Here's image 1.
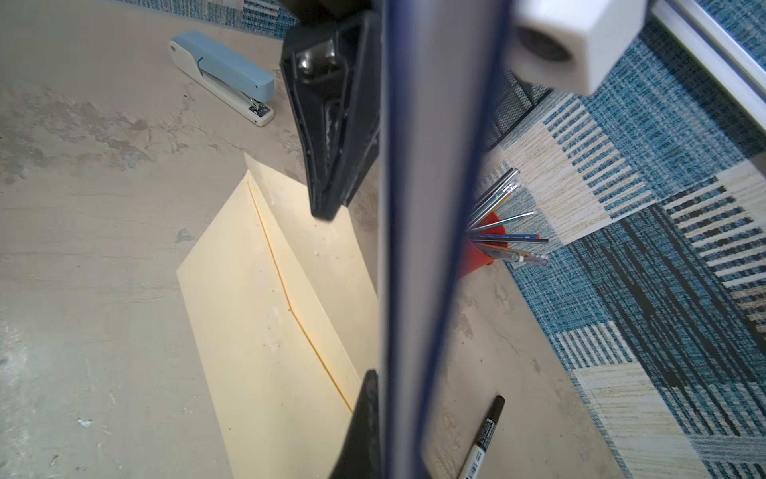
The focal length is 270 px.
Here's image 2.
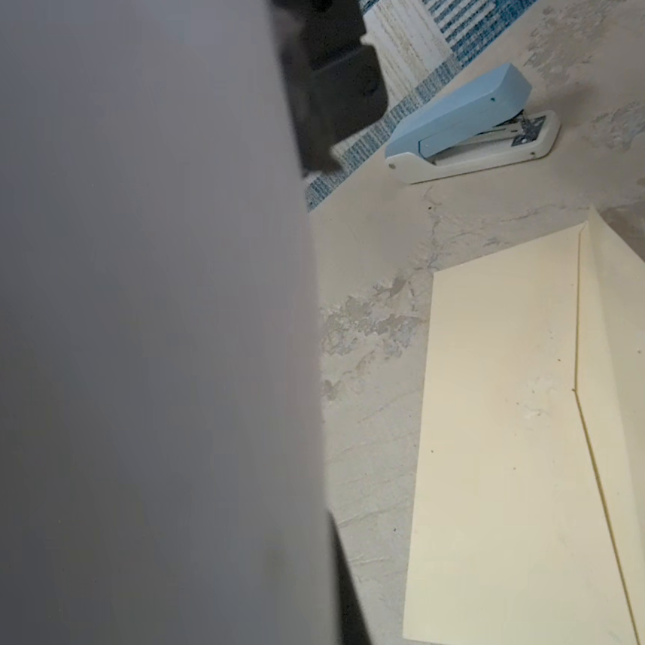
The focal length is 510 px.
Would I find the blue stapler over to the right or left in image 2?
Right.
